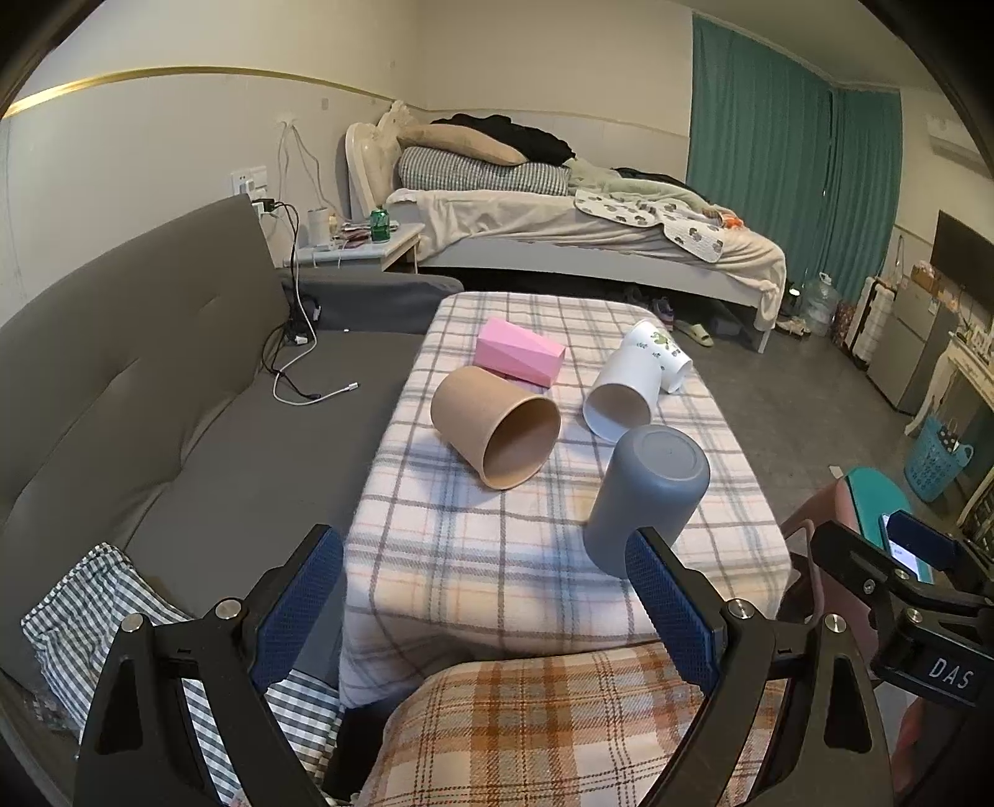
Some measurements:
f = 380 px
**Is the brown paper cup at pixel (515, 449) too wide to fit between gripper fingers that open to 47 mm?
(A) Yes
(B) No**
(A) Yes

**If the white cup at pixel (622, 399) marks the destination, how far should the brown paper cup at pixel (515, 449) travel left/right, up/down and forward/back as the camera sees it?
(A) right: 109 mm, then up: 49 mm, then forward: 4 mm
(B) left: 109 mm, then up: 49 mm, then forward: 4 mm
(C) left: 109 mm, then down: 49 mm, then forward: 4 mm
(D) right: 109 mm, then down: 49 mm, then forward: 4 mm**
(A) right: 109 mm, then up: 49 mm, then forward: 4 mm

